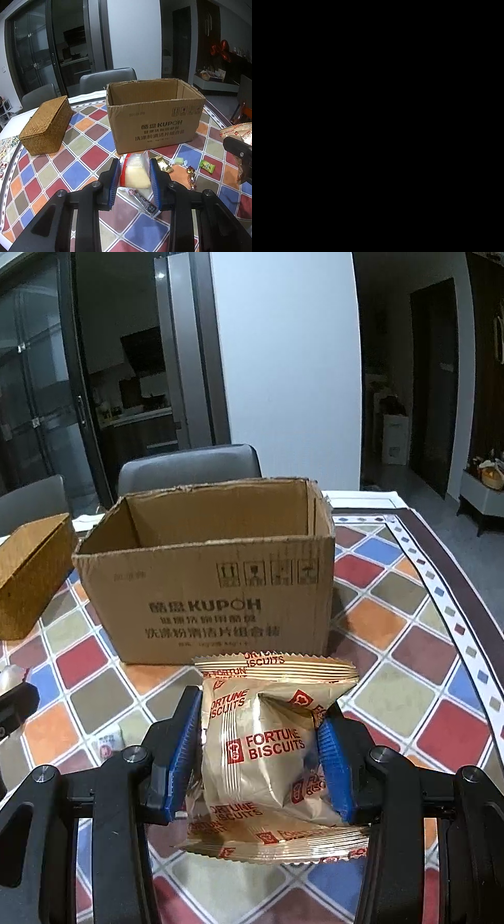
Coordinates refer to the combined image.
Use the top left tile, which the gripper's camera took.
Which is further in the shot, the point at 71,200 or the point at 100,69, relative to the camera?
the point at 100,69

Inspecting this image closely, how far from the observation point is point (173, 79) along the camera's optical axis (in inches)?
13.52

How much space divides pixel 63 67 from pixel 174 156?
11.900 ft

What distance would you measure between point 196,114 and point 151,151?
0.510ft

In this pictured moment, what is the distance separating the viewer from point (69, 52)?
2846mm

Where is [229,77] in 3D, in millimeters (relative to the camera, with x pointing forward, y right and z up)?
(1811, 2391, 1208)

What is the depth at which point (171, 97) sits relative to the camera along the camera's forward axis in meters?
0.383

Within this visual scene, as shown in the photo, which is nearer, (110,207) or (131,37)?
(110,207)

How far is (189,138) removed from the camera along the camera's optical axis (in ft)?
1.030

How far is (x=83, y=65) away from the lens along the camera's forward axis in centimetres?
288.8

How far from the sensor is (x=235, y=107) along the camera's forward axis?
5.660 ft

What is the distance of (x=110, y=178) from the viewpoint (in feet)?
0.266

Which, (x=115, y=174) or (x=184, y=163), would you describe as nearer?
(x=115, y=174)

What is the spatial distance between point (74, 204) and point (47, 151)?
1.229ft

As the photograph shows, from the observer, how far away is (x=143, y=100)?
1.256ft

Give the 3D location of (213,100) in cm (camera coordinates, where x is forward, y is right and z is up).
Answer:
(195.8, 181.2, 57.0)

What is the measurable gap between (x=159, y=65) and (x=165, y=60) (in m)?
2.202
